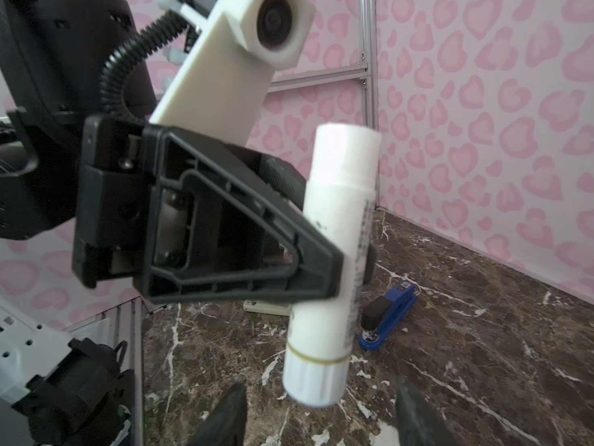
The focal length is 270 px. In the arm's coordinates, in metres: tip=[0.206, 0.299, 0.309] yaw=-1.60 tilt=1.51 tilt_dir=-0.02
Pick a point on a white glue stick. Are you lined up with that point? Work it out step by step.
White glue stick: at (338, 204)
Going straight down, the gripper lands at: (316, 375)
Gap right in the image ≈ 0.015 m
Gap up in the image ≈ 0.020 m
Image right, in the arm's axes = (cos(yaw), sin(yaw)) = (cos(-1.60), sin(-1.60)) = (-0.029, -1.000)
Image up, in the arm's axes = (-sin(yaw), cos(yaw)) = (1.000, -0.029)
Move = gap right × image right + gap up × image up = 0.015 × (-0.029, -1.000) + 0.020 × (1.000, -0.029) = (0.020, -0.016) m
Goal = tip + move = (0.206, 0.299) + (0.020, -0.016) = (0.226, 0.283) m
Length of the move = √(0.020² + (-0.016)²) = 0.026 m
Lined up (within 0.02 m)? 0.026 ≥ 0.02, so no
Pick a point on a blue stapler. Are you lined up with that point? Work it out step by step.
Blue stapler: at (386, 309)
Going straight down, the gripper lands at: (316, 375)
Gap right in the image ≈ 0.074 m
Gap up in the image ≈ 0.264 m
Image right, in the arm's axes = (cos(yaw), sin(yaw)) = (cos(-1.60), sin(-1.60)) = (-0.029, -1.000)
Image up, in the arm's axes = (-sin(yaw), cos(yaw)) = (1.000, -0.029)
Move = gap right × image right + gap up × image up = 0.074 × (-0.029, -1.000) + 0.264 × (1.000, -0.029) = (0.262, -0.082) m
Goal = tip + move = (0.206, 0.299) + (0.262, -0.082) = (0.468, 0.217) m
Length of the move = √(0.262² + (-0.082)²) = 0.275 m
Lined up (within 0.02 m)? 0.275 ≥ 0.02, so no
